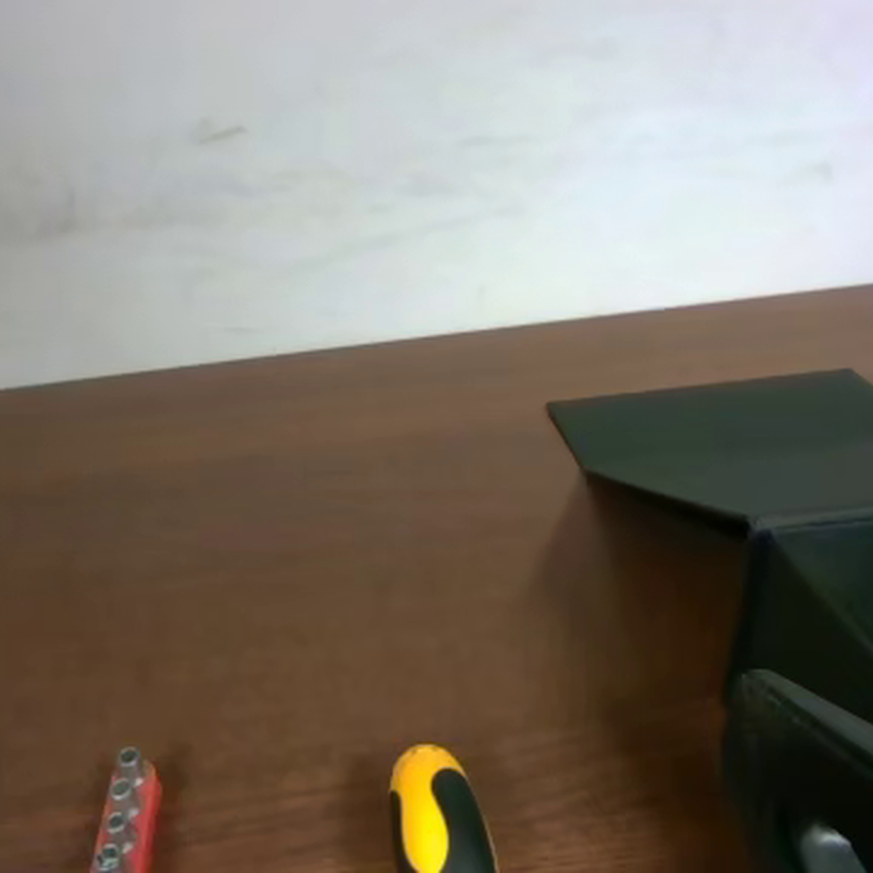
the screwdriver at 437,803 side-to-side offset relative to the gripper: 2.5 cm right
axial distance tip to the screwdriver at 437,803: 9.7 cm
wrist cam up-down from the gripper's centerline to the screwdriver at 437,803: 13.5 cm down
